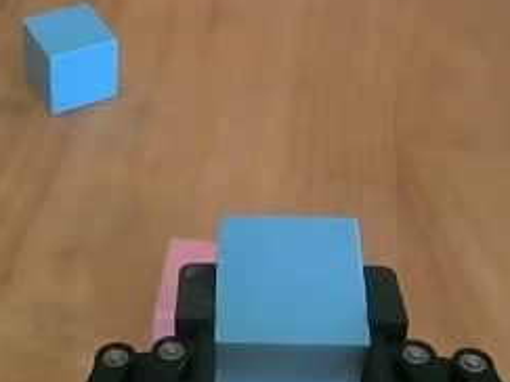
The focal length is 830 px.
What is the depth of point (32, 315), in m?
0.269
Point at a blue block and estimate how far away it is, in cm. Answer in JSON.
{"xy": [292, 303], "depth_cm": 15.0}
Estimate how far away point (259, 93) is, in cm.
37.0
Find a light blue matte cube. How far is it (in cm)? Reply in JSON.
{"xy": [68, 40], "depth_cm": 33.5}
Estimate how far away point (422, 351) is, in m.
0.142
